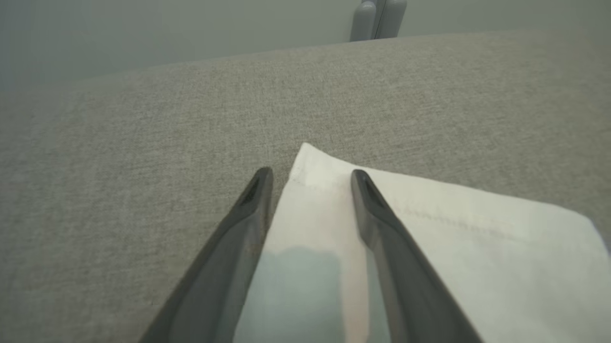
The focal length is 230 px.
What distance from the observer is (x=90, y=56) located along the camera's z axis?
314 millimetres

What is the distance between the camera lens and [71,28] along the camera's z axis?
27.6 cm

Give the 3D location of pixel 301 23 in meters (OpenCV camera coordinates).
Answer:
(-0.007, -0.257, 0.410)

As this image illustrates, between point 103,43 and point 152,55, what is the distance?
0.063 m

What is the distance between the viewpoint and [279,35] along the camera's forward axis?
415mm

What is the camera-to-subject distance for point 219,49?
39.1 cm

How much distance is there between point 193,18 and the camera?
1.094ft

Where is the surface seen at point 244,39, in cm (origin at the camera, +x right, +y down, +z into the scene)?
(-10.5, -21.9, 39.4)

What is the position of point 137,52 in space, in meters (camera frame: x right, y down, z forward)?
(-0.254, -0.173, 0.339)

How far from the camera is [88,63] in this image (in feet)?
1.048

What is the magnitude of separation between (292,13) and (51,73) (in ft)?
1.220

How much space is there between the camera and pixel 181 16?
0.325 meters

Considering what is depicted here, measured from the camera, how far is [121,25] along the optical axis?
0.300 m

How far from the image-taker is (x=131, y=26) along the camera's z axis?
0.306 m
